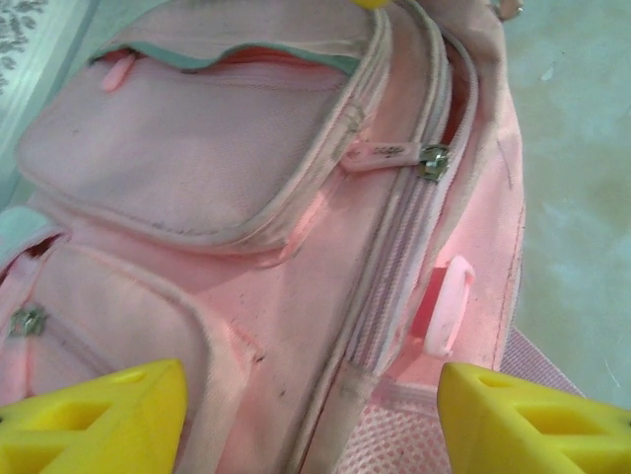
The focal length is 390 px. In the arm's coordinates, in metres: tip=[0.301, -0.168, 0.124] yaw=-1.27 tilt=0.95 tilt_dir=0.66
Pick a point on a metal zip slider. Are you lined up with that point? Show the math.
Metal zip slider: at (30, 318)
Spot straight below the gripper: (351, 387)
Error right in the image ≈ -0.119 m
Error up in the image ≈ 0.024 m
Image right, in the arm's axes = (cos(yaw), sin(yaw)) = (cos(-1.27), sin(-1.27)) = (0.296, -0.955)
Image up, in the arm's axes = (-sin(yaw), cos(yaw)) = (0.955, 0.296)
Move = error right × image right + error up × image up = -0.119 × (0.296, -0.955) + 0.024 × (0.955, 0.296) = (-0.012, 0.121) m
Goal = tip + move = (0.301, -0.168) + (-0.012, 0.121) = (0.289, -0.047) m
Distance to move = √((-0.012)² + 0.121²) = 0.122 m
Lined up (within 0.02 m)? 0.122 ≥ 0.02, so no
